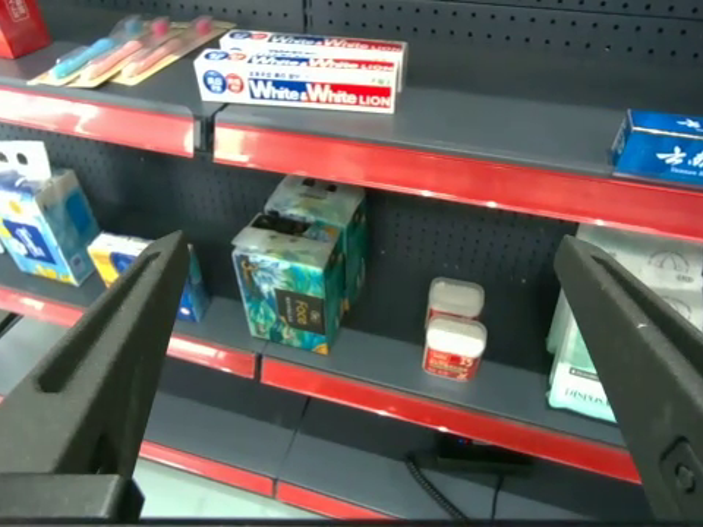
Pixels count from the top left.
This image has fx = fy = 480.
* **viewer distance to point (194, 489) (cm):** 97.1
* **point (689, 161) → point (508, 379) length (cm):** 41.3
* **point (426, 498) camera depth (cm):** 90.9
